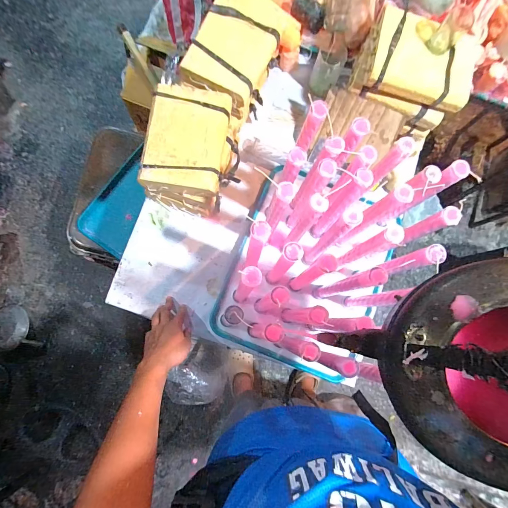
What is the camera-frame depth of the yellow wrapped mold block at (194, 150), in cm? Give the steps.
Edge pixels: (187, 85), (188, 212)
Real span across the line of sight ≈ 28.4 cm
Apparent span = √((188 - 187)² + (212 - 85)²) = 127 px
Focal length ≈ 290 px
Distance = focal length · real span / apparent span = 290 · 28.4 / 127 = 64.9 cm
